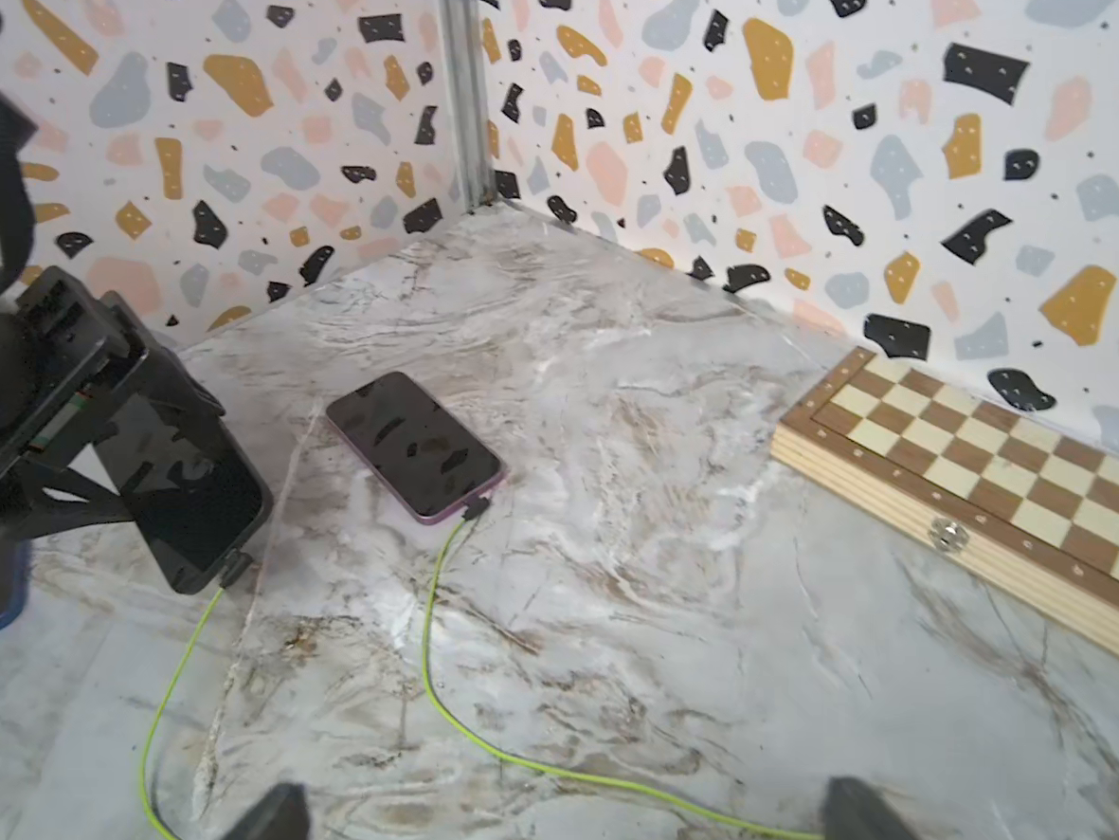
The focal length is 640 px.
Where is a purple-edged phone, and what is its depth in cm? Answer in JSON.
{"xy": [426, 458], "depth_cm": 45.4}
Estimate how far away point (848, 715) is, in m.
0.327
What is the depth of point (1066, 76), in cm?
40.5
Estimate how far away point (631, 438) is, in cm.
47.6
